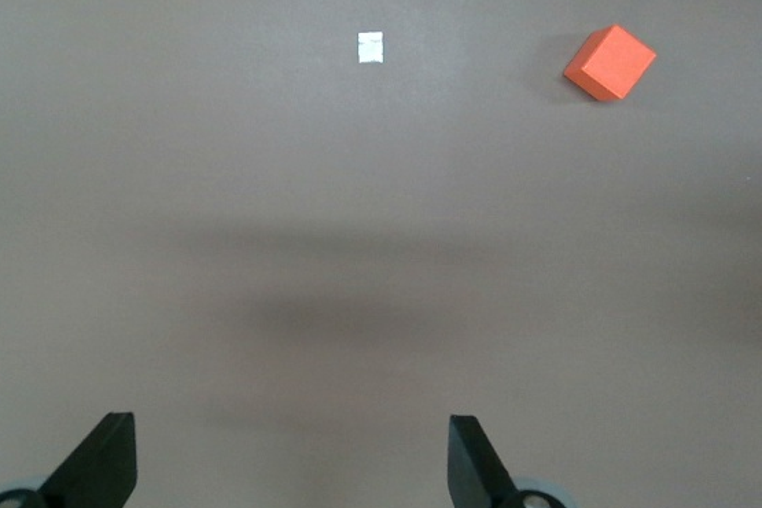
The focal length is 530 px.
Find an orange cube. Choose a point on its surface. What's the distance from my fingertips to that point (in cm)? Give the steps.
Where the fingertips would meet: pixel (293, 426), depth ≈ 16.4 cm
Orange cube: pixel (610, 61), depth ≈ 48.4 cm
Forward = object depth - fingertip depth = 48.4 - 16.4 = 32.0 cm
Right of the fingertips ≈ 27.0 cm
Down from the fingertips ≈ -21.3 cm
Distance = √(forward² + right² + down²) = √(32.0² + 27.0² + (-21.3)²) = 47.0 cm
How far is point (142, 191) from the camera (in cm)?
57.9
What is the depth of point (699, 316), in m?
0.57
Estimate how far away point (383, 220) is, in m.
0.57
